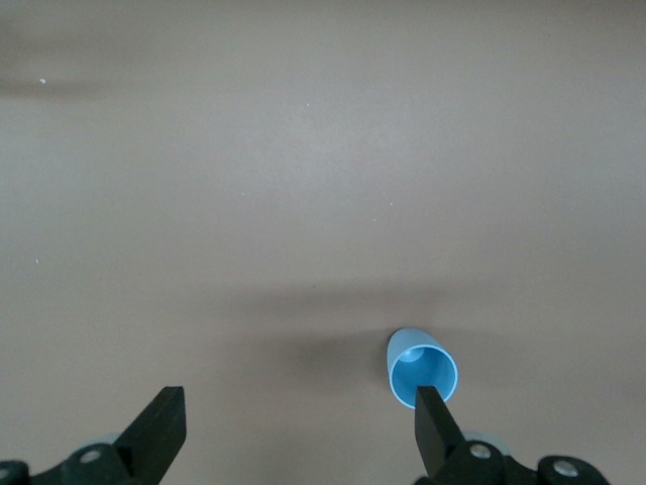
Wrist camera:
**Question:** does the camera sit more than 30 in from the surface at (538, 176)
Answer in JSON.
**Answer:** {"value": false}

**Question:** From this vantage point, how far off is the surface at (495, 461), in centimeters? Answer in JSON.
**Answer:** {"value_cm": 10.0}

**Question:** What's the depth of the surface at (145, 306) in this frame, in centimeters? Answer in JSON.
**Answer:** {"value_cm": 55.2}

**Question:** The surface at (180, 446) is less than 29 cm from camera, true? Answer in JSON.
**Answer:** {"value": true}

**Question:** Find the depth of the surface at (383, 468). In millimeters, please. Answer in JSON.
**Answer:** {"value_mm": 582}

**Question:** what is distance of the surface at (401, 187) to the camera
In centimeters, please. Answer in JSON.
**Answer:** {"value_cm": 51.9}

